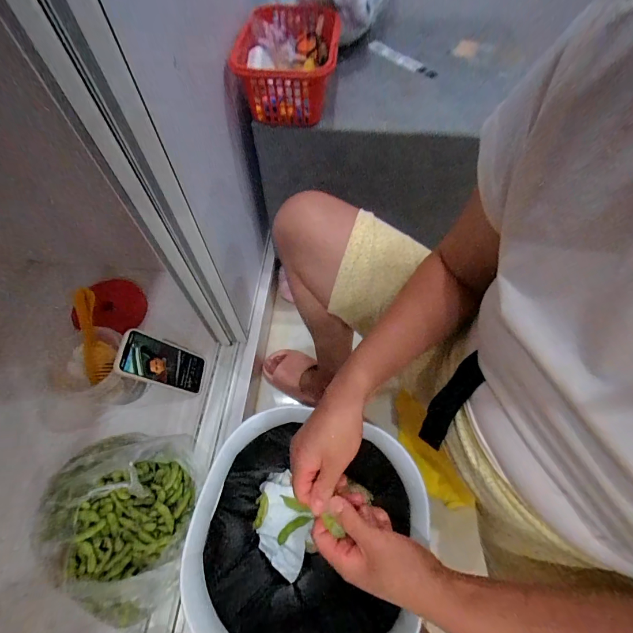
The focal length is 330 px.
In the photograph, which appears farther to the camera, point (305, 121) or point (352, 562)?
point (305, 121)

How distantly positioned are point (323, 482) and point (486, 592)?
0.535 ft

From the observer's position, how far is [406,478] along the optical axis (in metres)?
0.41

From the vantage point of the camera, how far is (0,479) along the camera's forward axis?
0.62 metres

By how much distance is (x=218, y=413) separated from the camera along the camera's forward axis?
616 millimetres

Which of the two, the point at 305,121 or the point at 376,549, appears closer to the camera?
the point at 376,549

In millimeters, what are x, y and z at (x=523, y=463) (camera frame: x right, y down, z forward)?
(191, 135, 300)

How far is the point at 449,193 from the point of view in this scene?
0.58 m

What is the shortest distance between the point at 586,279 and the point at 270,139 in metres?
0.50

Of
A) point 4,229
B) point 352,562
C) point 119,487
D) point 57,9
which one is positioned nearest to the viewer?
point 57,9

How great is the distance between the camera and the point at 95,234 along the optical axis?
2.188 feet

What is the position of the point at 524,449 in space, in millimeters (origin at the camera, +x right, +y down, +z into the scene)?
(190, 121, 298)

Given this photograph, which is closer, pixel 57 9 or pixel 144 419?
pixel 57 9

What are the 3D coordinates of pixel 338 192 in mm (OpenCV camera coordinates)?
(40, -222, 583)

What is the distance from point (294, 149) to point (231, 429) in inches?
19.80

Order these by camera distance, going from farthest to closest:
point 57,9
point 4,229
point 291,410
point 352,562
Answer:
point 4,229
point 291,410
point 352,562
point 57,9

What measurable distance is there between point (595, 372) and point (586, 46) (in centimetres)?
19.0

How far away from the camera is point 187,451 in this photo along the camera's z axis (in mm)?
543

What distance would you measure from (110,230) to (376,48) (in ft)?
2.07

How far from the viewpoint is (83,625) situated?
48.6 cm

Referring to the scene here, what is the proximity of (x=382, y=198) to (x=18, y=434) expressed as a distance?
0.83m

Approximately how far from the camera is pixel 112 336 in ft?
1.89

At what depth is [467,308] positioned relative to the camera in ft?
1.22
